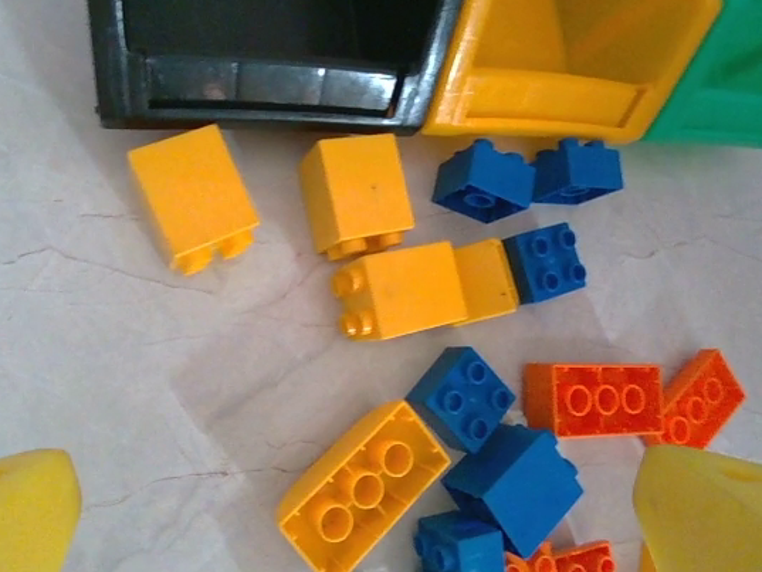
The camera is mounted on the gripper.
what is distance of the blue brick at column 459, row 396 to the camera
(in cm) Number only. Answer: 22.2
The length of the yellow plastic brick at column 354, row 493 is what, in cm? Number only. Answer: 6.3
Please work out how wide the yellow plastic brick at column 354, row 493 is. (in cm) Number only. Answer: 3.5
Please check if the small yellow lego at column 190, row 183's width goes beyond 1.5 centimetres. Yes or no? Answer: yes
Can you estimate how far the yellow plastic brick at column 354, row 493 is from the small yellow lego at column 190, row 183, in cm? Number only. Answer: 12.5
